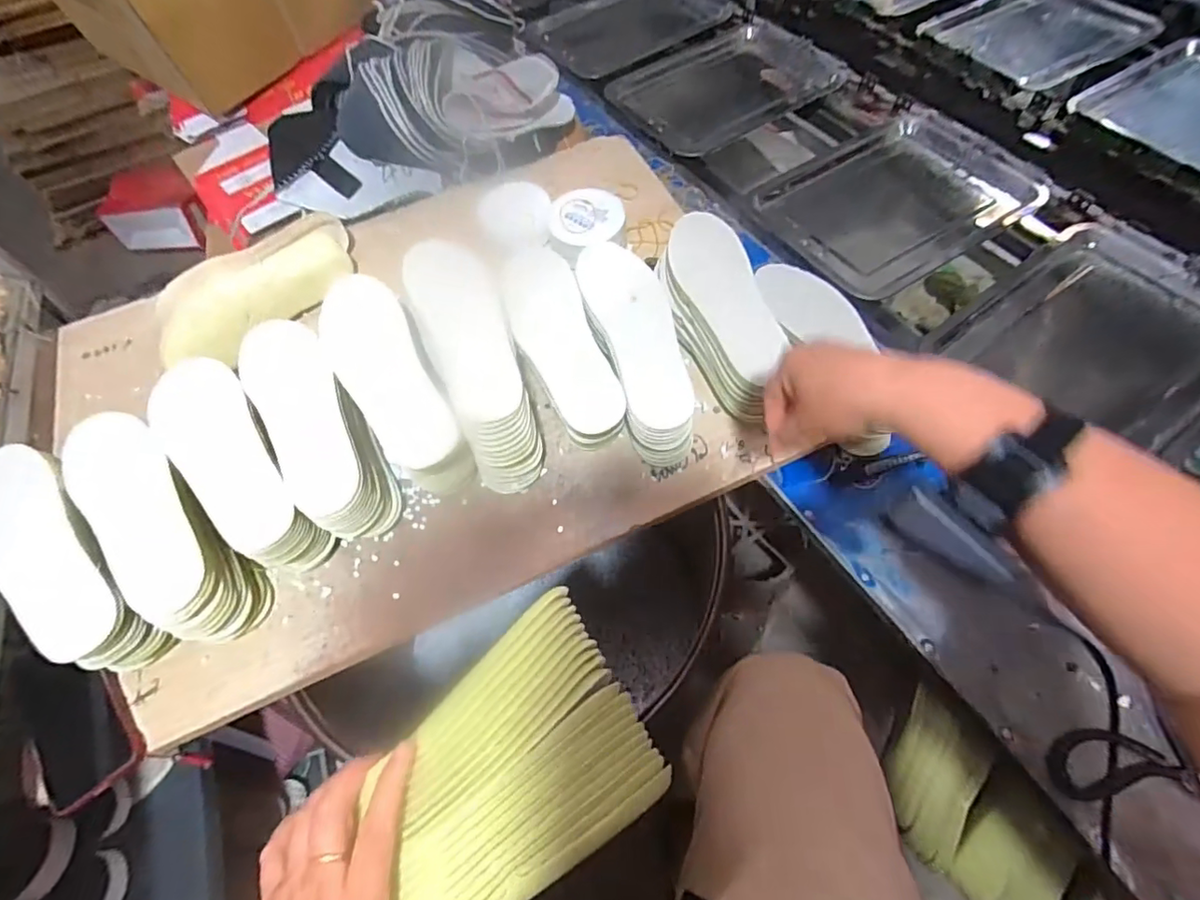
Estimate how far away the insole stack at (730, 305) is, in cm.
67.2
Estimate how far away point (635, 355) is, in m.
0.605
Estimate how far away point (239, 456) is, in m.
0.550
